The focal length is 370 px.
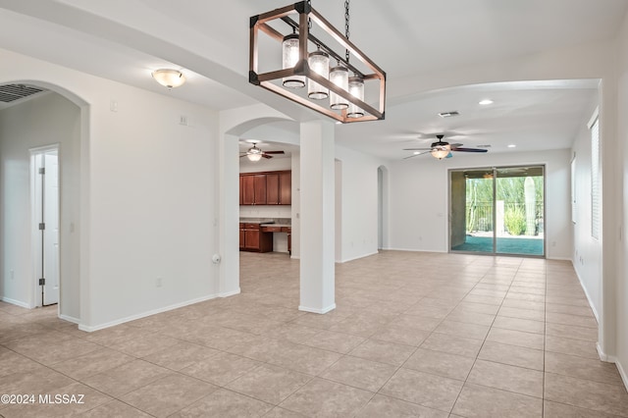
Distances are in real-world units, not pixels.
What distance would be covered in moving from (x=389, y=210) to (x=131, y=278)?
809cm

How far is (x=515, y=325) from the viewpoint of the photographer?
13.2 feet

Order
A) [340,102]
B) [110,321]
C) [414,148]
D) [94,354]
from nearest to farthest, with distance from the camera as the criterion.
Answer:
[340,102] → [94,354] → [110,321] → [414,148]

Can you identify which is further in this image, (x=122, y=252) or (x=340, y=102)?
(x=122, y=252)

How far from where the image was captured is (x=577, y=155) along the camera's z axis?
6.69m

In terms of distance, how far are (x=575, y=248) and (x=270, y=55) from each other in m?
7.25

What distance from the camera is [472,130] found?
666 centimetres

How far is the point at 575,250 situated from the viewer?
291 inches

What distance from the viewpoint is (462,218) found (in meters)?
10.3

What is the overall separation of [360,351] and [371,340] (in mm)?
299

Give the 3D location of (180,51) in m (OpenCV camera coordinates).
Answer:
(-0.97, -1.14, 2.68)

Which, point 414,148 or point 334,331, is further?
point 414,148

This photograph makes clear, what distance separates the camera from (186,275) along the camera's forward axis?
4.92 meters

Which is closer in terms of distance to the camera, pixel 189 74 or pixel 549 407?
pixel 549 407

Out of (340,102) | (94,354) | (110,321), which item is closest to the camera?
(340,102)

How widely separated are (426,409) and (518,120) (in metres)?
5.12

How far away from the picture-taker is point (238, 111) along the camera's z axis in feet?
16.8

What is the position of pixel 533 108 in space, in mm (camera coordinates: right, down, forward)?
(3080, -1413, 5207)

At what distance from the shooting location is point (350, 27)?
2863 mm

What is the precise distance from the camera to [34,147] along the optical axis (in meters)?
4.71

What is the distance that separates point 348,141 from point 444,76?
14.3 feet

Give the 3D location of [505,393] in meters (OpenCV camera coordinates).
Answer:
(1.32, 1.27, 2.55)

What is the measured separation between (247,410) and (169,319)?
2310 millimetres
